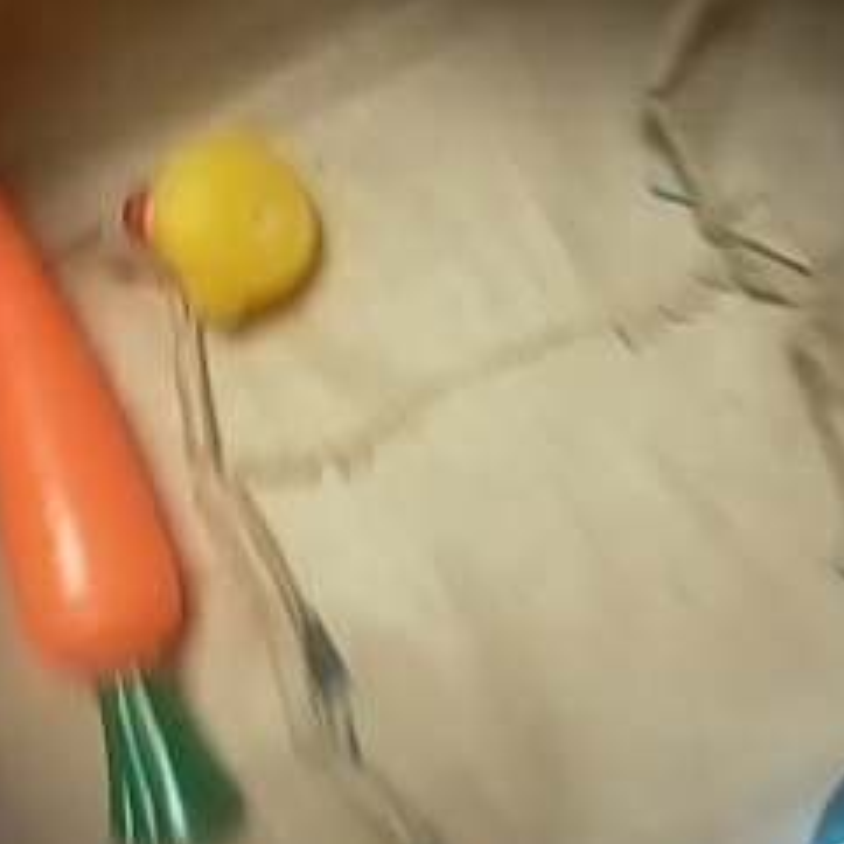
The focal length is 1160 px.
Operator: In which direction, right or left, would the yellow duck travel across the frame if it were taken away from the middle?
Robot: left
Operator: Viewed upside down, would the yellow duck look higher in the photo than the orange toy carrot?
Robot: no
Operator: After a top-bottom mirror of this image, would the yellow duck sit in the right or left half?
Robot: left
Operator: Is the orange toy carrot neither right of the centre nor in the exact middle of the photo?
Robot: yes
Operator: Would a person facing the camera need to reach to their right to get the orange toy carrot?
Robot: yes
